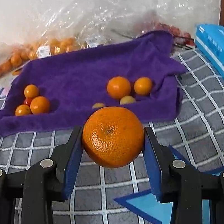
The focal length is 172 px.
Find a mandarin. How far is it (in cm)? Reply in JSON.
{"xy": [113, 136], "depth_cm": 10.0}
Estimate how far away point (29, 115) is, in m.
0.280
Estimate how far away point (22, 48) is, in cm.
52.2
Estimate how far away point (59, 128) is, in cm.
28.5
